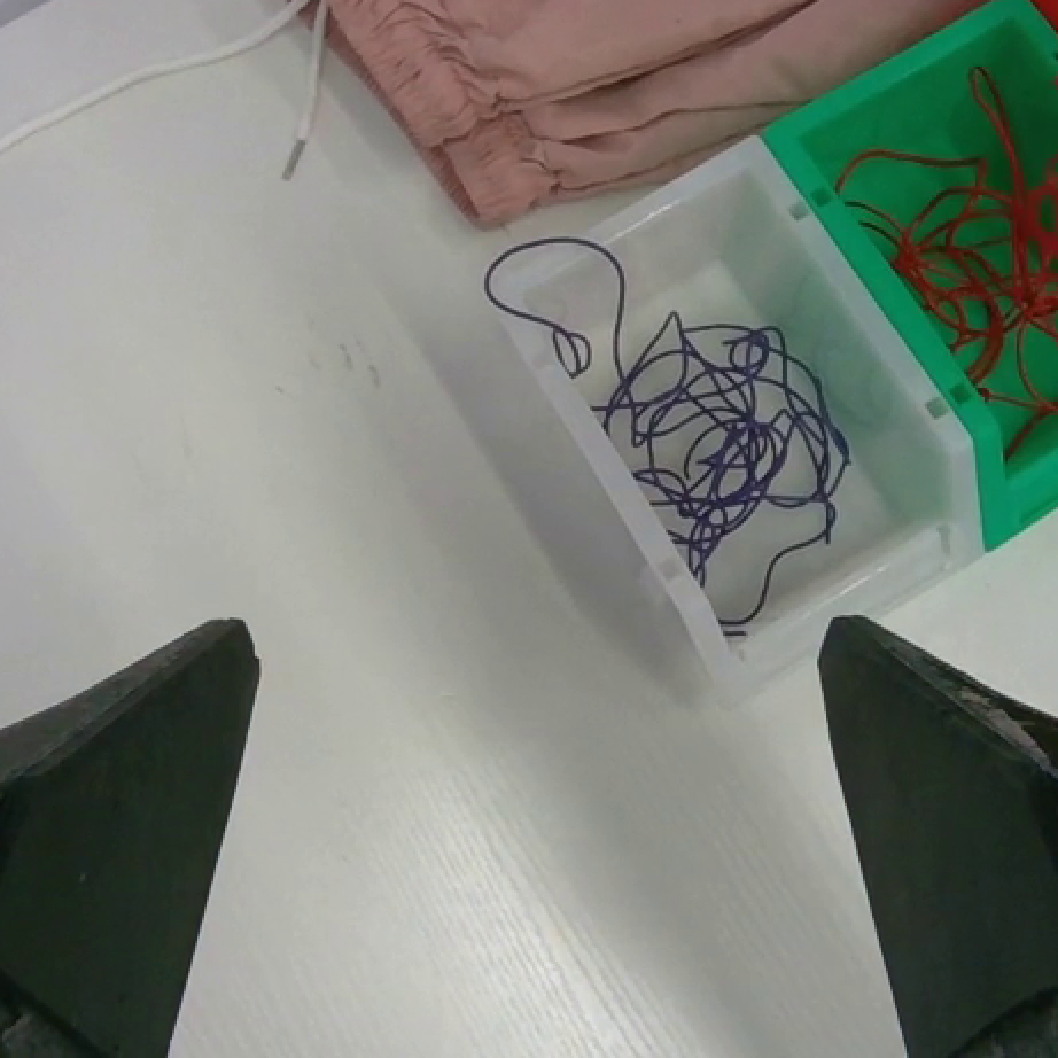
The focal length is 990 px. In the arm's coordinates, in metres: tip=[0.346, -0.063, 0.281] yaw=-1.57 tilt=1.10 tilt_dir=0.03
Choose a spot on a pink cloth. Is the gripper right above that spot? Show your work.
Pink cloth: at (570, 72)
Where the gripper would land: (584, 691)
Error right in the picture ≈ -0.001 m
Error up in the picture ≈ 0.254 m
Picture right, in the arm's axes = (cos(yaw), sin(yaw)) = (cos(-1.57), sin(-1.57)) = (0.001, -1.000)
Picture up, in the arm's axes = (-sin(yaw), cos(yaw)) = (1.000, 0.001)
Move = error right × picture right + error up × picture up = -0.001 × (0.001, -1.000) + 0.254 × (1.000, 0.001) = (0.254, 0.001) m
New position = tip + move = (0.346, -0.063) + (0.254, 0.001) = (0.600, -0.062) m
Distance to move = √(0.254² + 0.001²) = 0.254 m
Lined up (within 0.02 m)? 0.254 ≥ 0.02, so no
